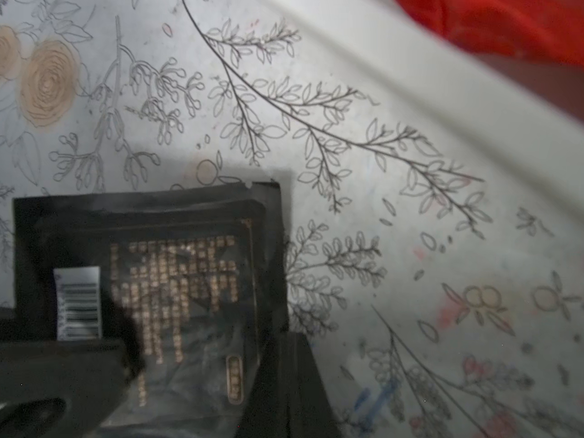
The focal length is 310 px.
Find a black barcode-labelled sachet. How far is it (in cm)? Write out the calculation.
Position in the image: (76, 281)
Edges: (57, 304), (99, 302)
Size in pixels = √((99 - 57)² + (304 - 302)²) = 42 px
Physical size ≈ 1.4 cm
Distance = focal length · physical size / size in pixels = 310 · 1.4 / 42 = 10.3 cm
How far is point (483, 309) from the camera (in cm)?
8.5
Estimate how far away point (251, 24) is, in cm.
11.5
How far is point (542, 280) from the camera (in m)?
0.081
